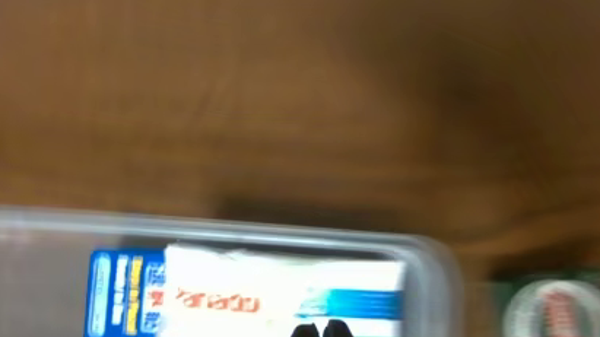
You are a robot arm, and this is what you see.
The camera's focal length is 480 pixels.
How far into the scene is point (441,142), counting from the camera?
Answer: It's roughly 305 mm from the lens.
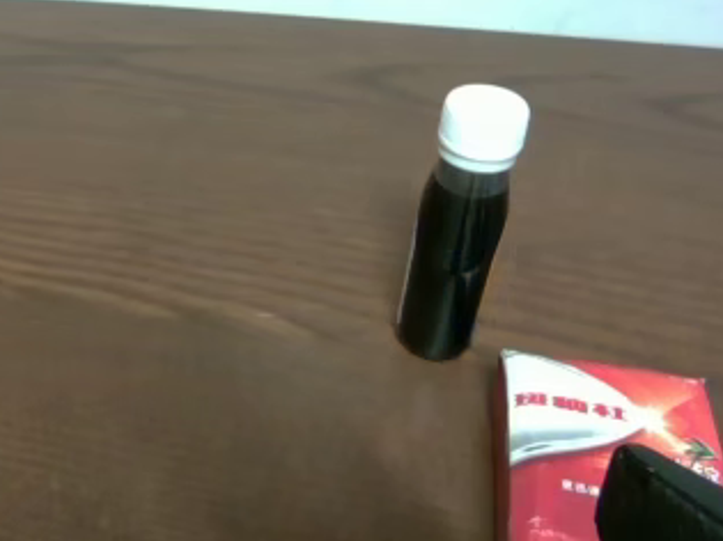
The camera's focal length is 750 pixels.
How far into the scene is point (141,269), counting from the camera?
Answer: It's roughly 351 mm from the lens.
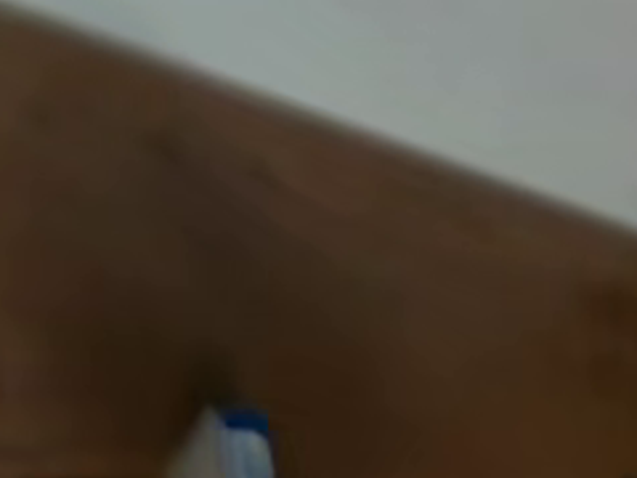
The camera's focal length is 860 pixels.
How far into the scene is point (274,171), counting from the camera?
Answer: It's roughly 656 mm from the lens.
